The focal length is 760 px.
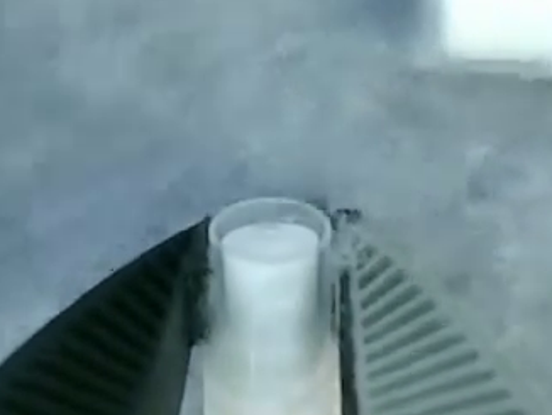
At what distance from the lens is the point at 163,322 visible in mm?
107

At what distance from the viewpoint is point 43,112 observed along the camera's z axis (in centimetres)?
11.6

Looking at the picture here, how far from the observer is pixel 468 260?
0.435 feet

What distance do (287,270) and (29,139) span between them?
0.148 feet

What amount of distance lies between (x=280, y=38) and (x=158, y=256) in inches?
1.53

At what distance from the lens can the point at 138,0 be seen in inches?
4.18

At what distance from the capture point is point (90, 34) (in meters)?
0.109

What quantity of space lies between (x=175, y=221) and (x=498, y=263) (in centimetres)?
5.5

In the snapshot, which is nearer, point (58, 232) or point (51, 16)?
point (51, 16)

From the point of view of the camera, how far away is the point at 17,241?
0.130 metres

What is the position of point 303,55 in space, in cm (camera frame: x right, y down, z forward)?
(0.4, -2.2, 11.1)

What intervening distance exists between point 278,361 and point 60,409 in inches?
1.64

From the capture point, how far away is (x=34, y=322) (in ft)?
0.460

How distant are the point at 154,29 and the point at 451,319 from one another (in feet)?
0.189

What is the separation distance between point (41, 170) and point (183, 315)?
1.30 inches

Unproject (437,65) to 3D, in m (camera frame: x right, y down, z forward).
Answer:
(0.024, -0.021, 0.112)

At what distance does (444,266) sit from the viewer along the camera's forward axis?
0.438ft

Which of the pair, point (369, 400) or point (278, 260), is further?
point (278, 260)

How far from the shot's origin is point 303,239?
0.120 m

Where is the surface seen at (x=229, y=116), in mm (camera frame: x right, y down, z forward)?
(-7, -14, 117)

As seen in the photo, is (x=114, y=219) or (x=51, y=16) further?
(x=114, y=219)
